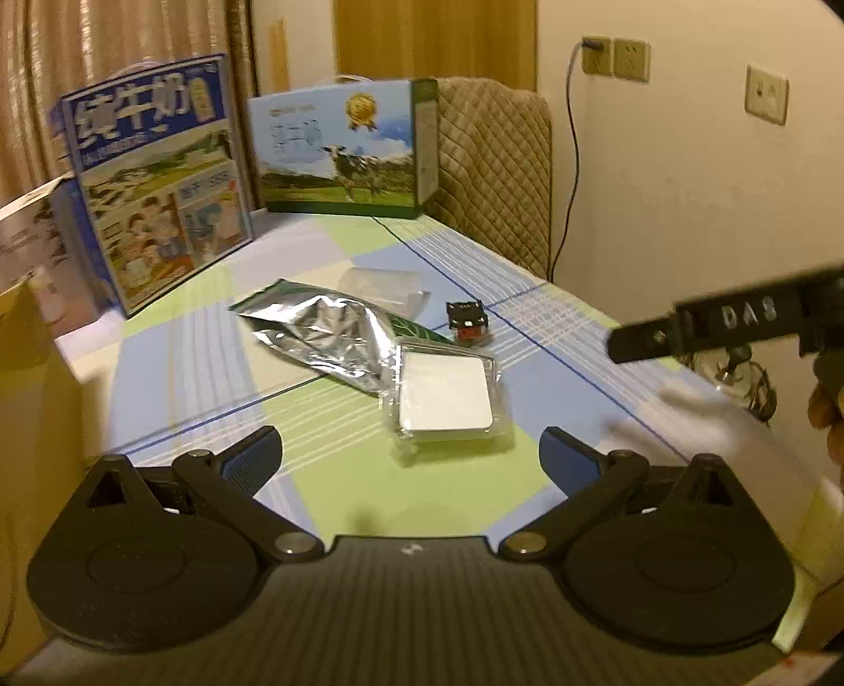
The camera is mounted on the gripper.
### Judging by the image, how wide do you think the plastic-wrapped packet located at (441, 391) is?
77 millimetres

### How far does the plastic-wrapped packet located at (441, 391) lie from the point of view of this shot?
240 millimetres

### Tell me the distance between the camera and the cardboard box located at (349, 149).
514 millimetres

